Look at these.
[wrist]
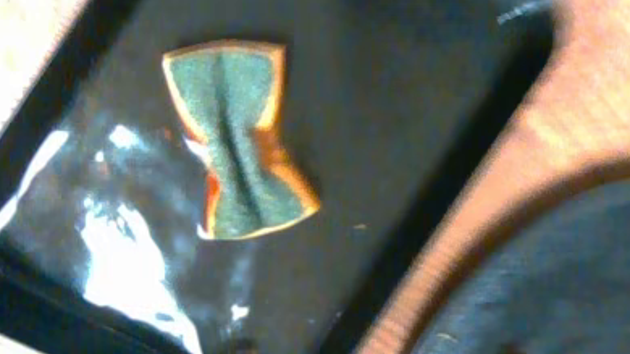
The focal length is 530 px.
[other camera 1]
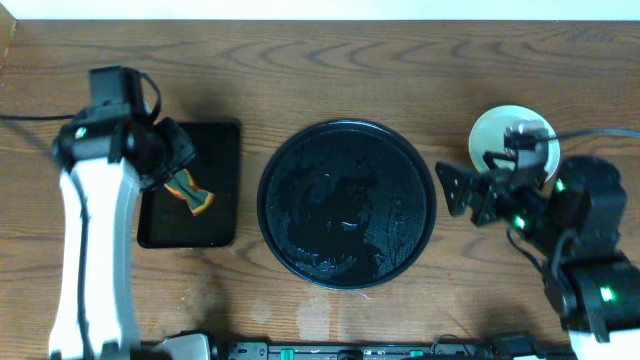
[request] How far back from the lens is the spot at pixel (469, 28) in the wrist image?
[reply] about 280 millimeters
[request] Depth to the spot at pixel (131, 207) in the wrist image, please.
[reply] about 276 millimeters
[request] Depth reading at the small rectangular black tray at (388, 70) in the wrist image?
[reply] about 279 millimeters
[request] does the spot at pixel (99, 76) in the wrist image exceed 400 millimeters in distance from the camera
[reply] no
